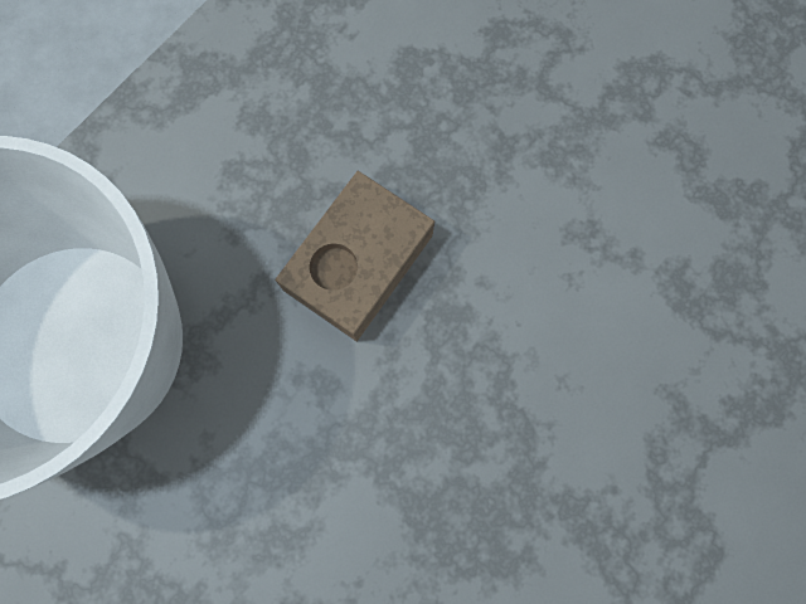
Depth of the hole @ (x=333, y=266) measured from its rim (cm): 0.7
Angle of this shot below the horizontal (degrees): 78
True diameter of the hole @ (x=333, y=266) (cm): 2.1
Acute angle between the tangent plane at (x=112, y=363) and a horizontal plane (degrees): 0
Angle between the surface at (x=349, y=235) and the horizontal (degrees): 0
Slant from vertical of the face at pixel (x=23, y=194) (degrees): 12
